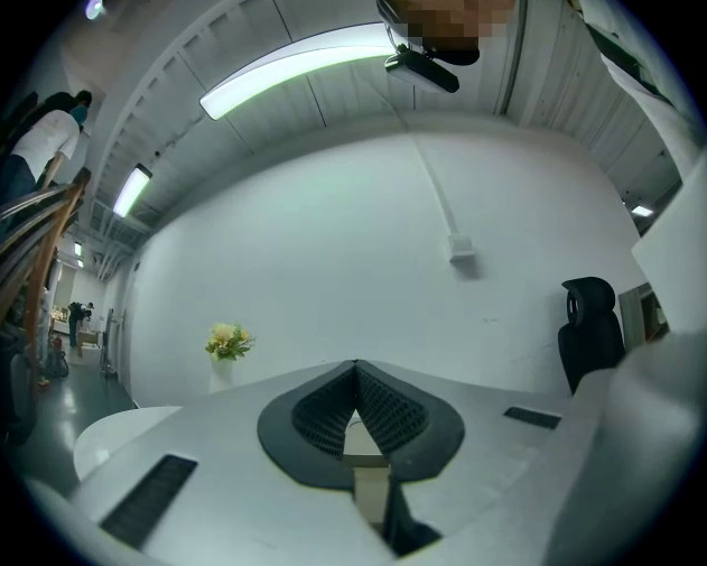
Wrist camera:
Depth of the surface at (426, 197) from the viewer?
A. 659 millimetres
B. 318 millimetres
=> A.
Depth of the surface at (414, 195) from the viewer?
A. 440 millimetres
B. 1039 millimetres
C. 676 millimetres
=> C.
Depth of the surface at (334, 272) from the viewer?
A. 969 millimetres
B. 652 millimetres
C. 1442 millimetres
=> B.
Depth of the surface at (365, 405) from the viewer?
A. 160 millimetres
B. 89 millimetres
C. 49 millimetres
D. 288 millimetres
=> B.
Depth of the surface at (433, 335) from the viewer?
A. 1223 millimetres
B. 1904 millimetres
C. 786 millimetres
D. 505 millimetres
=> D.
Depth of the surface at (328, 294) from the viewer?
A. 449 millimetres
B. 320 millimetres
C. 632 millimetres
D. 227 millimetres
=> C.
